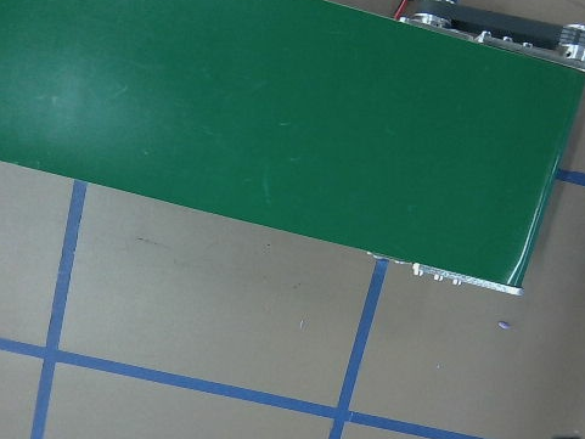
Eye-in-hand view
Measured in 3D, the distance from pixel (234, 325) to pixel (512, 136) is 0.26 metres.
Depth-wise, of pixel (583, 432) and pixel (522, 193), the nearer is pixel (522, 193).
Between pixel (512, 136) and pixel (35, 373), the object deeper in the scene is pixel (35, 373).
